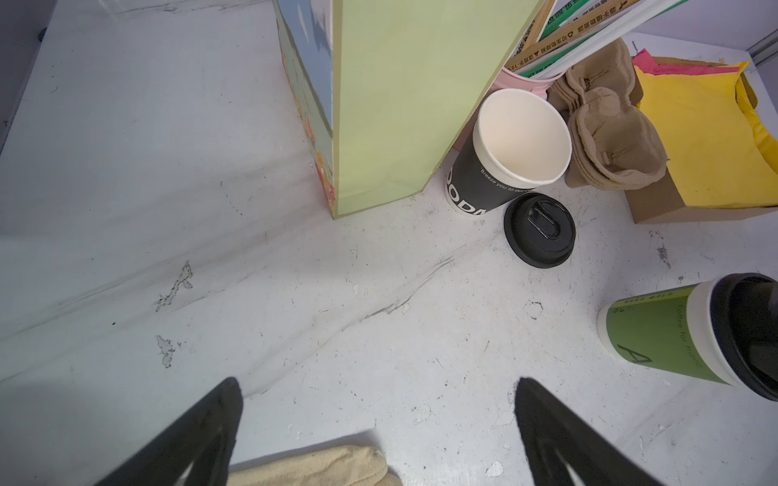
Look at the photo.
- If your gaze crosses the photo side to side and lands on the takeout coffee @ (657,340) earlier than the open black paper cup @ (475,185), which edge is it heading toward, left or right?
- left
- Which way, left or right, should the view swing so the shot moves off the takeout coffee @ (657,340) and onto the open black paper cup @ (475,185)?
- left
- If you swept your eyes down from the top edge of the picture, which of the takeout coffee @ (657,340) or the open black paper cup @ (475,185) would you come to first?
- the open black paper cup
